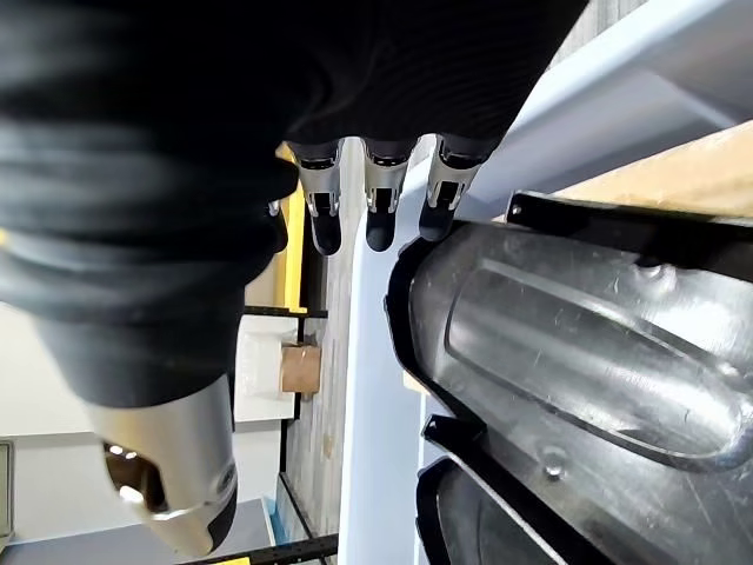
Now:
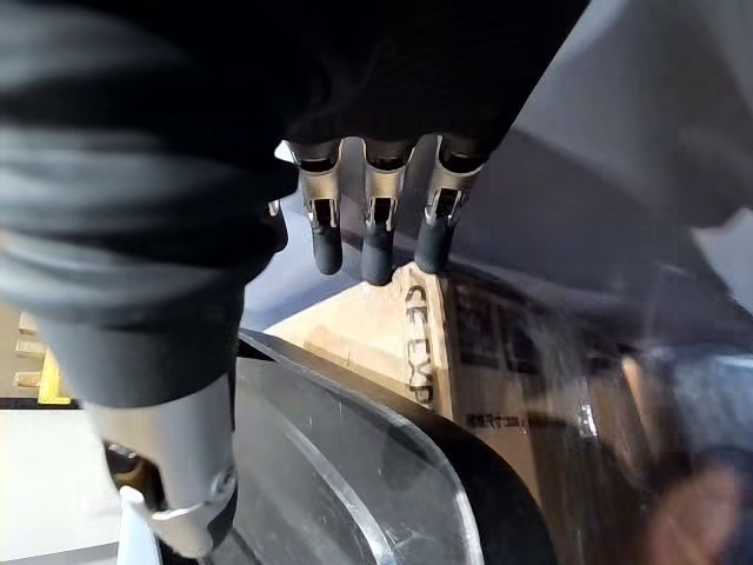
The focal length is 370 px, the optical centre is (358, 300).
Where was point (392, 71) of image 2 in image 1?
on the gripper
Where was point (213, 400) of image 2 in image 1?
on the gripper
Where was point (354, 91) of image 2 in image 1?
on the gripper
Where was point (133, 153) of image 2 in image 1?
on the gripper
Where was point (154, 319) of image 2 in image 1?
on the gripper
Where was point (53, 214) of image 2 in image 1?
on the gripper
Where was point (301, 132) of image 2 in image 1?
on the gripper
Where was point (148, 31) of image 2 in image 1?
on the gripper
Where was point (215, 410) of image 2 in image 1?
on the gripper
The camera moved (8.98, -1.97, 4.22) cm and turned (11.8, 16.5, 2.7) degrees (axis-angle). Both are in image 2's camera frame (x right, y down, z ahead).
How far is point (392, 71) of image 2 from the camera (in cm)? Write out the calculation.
Match in image 1: it moves with the camera, so can't triangulate
Depth ~ 6.3 cm
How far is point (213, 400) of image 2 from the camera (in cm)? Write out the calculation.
Match in image 1: it moves with the camera, so can't triangulate
Depth ~ 6.5 cm
